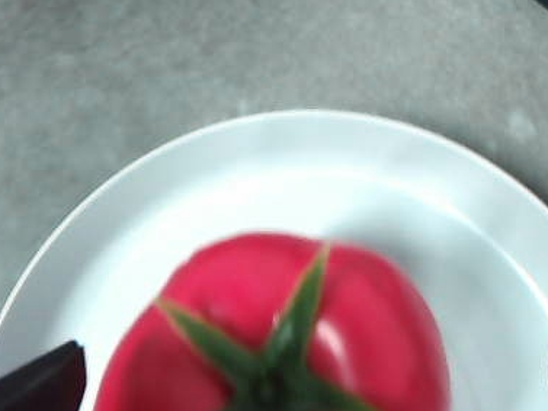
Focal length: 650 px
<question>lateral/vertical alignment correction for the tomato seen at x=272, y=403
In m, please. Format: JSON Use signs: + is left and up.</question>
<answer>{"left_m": 0.010, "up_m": -0.012}</answer>
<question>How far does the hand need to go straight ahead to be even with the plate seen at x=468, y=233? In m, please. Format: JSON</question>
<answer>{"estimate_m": 0.067}</answer>
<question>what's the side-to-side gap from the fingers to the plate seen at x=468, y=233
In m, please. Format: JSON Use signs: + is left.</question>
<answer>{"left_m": -0.042}</answer>
